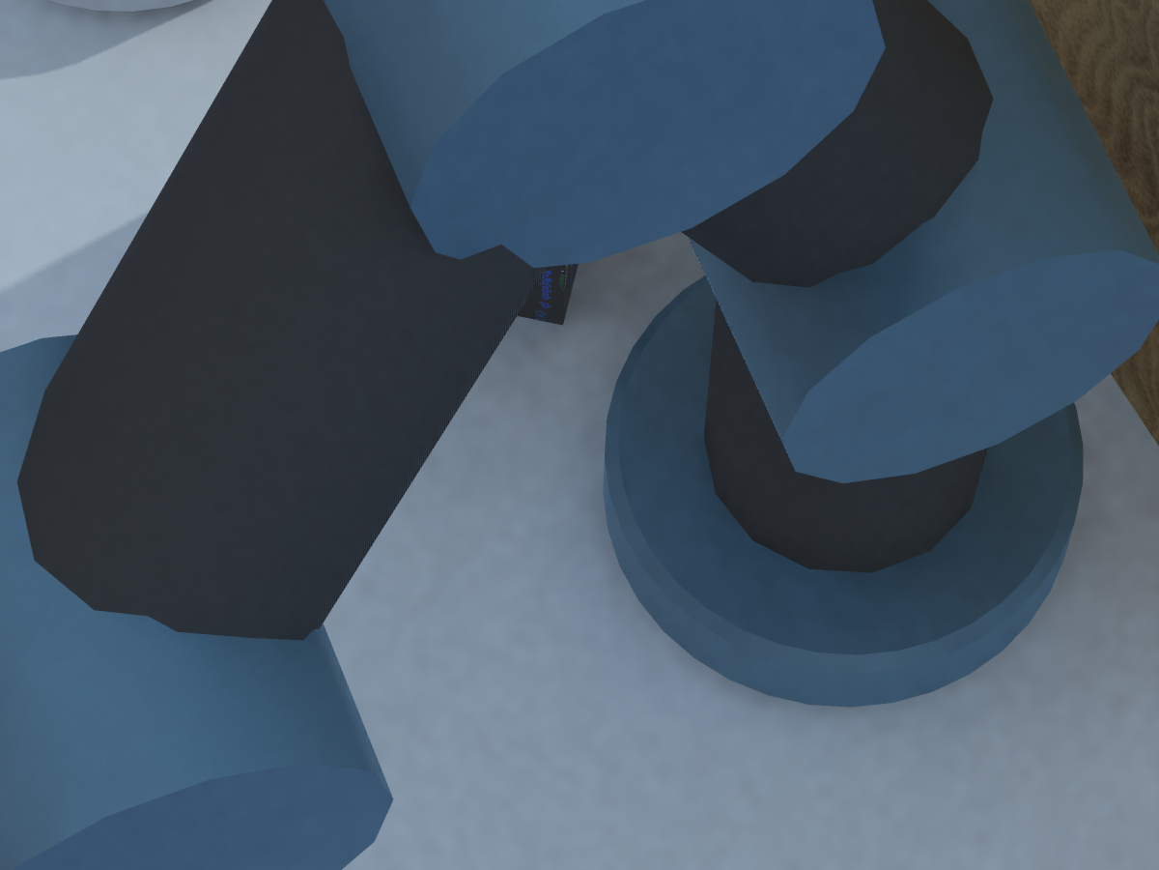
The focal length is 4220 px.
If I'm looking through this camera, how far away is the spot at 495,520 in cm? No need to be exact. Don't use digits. One hundred twenty-nine centimetres
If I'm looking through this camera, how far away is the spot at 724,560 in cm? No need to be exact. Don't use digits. One hundred twenty-four centimetres
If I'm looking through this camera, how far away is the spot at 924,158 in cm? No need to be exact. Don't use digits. One hundred three centimetres
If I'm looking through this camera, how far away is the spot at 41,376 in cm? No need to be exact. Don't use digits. Ninety-nine centimetres
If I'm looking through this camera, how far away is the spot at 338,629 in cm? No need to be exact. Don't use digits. One hundred twenty-seven centimetres
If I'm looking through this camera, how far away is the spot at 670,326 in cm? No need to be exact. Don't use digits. One hundred twenty-eight centimetres
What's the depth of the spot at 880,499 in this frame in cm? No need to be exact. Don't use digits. One hundred twenty centimetres
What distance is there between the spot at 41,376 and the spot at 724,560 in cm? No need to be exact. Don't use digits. Thirty-one centimetres
